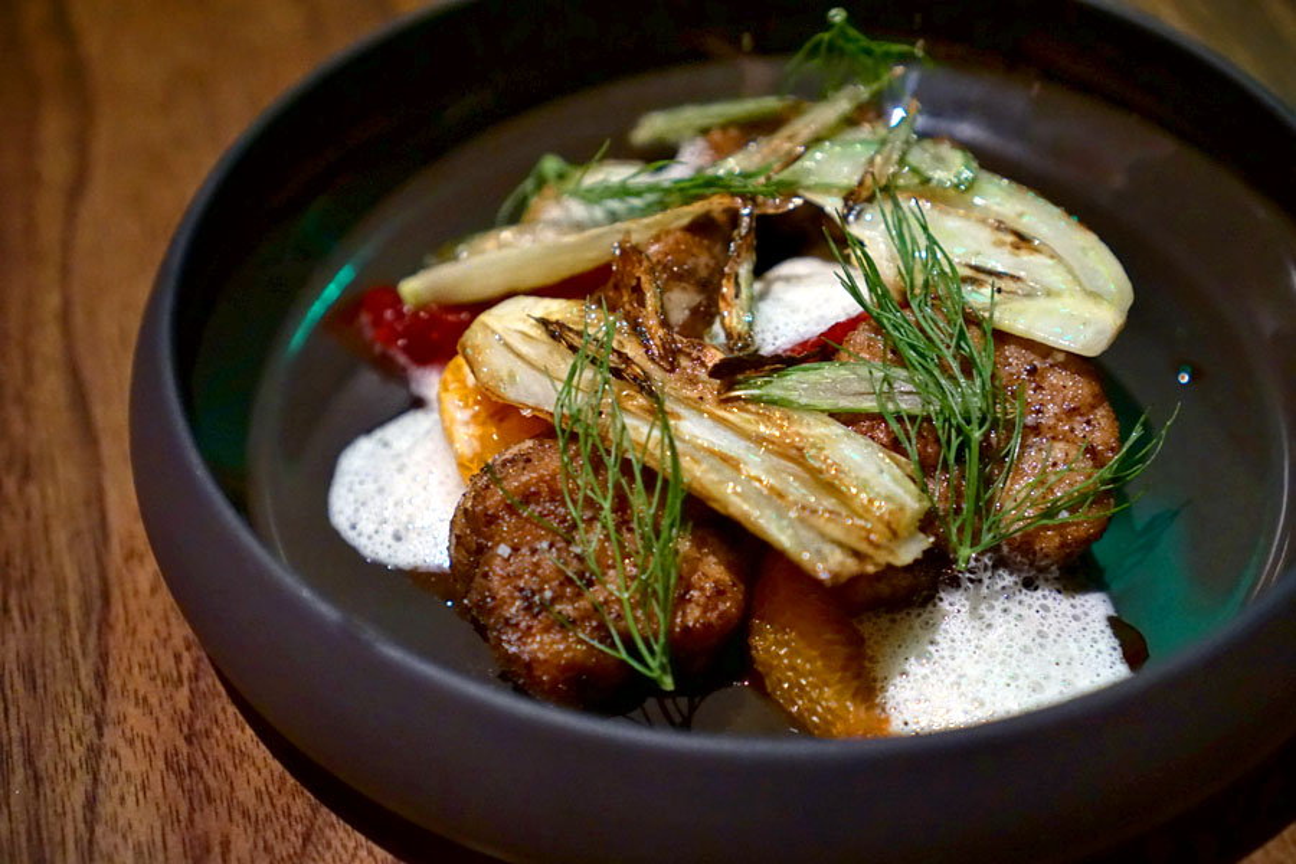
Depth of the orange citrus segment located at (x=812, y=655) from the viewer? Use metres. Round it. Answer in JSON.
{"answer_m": 0.26}
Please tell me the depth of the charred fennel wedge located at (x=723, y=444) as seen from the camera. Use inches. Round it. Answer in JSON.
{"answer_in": 10}
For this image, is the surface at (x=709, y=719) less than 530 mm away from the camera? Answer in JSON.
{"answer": true}
